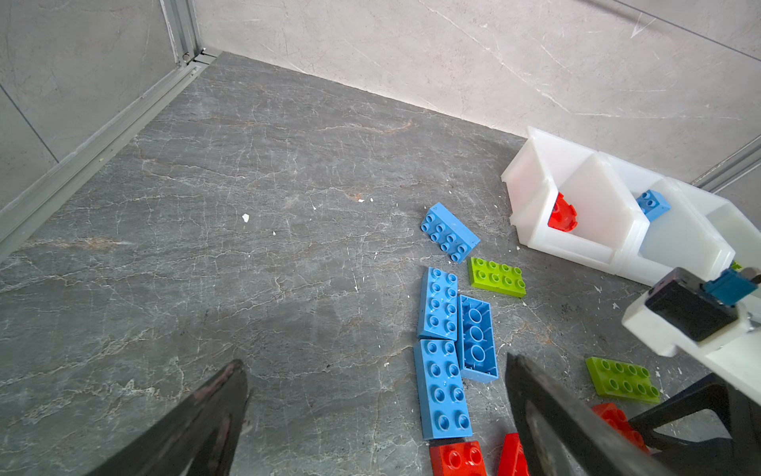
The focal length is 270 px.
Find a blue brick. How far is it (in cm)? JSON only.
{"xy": [445, 417], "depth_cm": 19.5}
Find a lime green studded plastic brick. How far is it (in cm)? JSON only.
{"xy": [619, 379], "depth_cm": 26.6}
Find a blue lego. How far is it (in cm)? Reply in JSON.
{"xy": [445, 229], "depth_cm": 30.4}
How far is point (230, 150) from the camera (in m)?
0.326
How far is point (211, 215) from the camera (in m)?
0.268
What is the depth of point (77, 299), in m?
0.199
